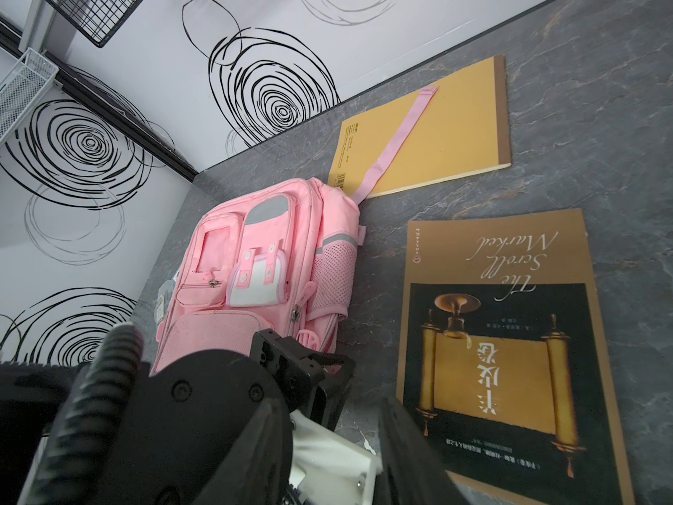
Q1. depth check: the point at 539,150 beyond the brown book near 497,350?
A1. Yes

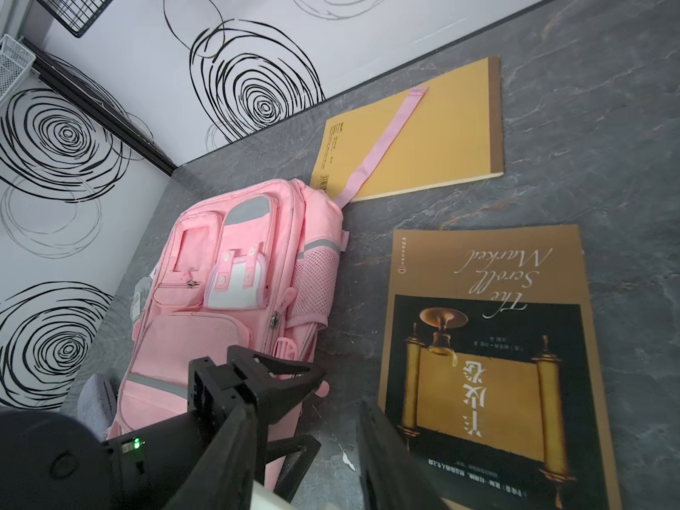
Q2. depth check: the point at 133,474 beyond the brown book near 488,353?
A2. No

